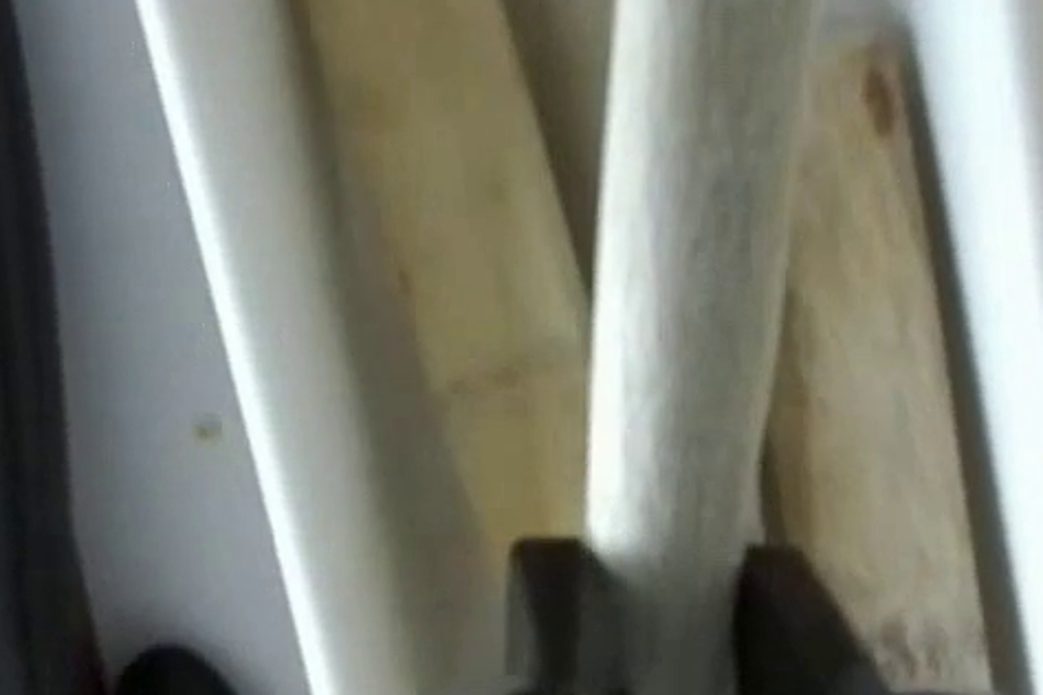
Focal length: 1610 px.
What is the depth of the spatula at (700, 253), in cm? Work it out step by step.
Actual size ≈ 1.8 cm
Edges: (596, 244), (787, 261)
Size in pixels = sqrt((787 - 596)^2 + (261 - 244)^2) = 192 px
Distance from the camera = focal length * actual size / size in pixels = 1610 * 1.8 / 192 = 15.1 cm
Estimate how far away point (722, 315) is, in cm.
15.0
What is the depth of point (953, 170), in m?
0.192
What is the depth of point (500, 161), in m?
0.208
